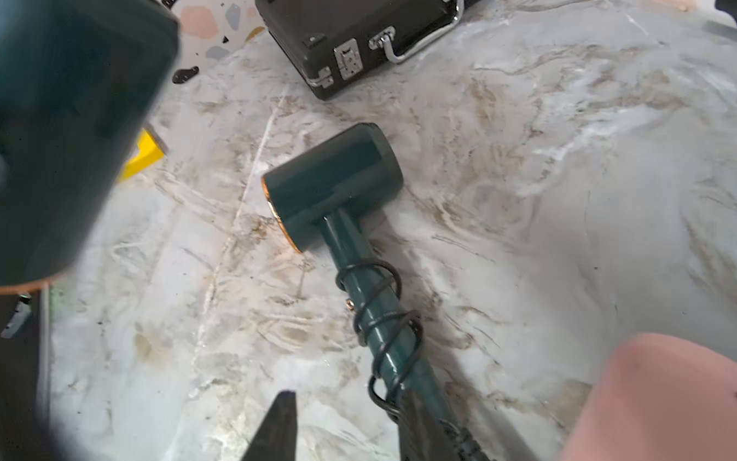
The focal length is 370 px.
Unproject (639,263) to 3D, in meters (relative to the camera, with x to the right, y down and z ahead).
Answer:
(0.193, 0.021, 0.278)

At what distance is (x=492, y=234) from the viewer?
31.5 cm

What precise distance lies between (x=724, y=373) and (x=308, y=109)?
1.351ft

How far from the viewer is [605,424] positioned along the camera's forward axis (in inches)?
7.65

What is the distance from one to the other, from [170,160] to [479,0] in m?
0.447

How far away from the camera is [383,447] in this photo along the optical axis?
265 millimetres

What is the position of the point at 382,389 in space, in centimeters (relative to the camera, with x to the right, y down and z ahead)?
(0.9, 10.7, 28.0)

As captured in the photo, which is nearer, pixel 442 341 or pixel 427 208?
pixel 442 341

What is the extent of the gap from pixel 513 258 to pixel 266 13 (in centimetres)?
43.1

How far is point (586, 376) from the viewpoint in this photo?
256 mm

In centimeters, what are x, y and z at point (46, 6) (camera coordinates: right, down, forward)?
(-9.2, -6.0, 9.6)

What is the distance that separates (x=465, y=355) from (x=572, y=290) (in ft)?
0.294

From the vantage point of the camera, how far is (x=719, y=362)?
7.25 inches

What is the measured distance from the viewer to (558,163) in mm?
330

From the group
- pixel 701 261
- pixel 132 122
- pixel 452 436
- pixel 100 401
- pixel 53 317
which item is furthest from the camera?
pixel 53 317

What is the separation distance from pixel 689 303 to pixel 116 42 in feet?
1.128

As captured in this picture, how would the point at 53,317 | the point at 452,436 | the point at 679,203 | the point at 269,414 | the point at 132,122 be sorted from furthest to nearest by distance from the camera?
the point at 53,317
the point at 679,203
the point at 452,436
the point at 132,122
the point at 269,414

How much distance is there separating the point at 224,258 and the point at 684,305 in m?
0.375

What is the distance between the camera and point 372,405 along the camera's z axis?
0.278 m

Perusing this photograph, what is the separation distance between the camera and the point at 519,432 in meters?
0.251

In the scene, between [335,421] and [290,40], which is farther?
[290,40]

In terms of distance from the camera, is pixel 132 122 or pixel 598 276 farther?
pixel 598 276

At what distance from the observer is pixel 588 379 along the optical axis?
25.4 centimetres
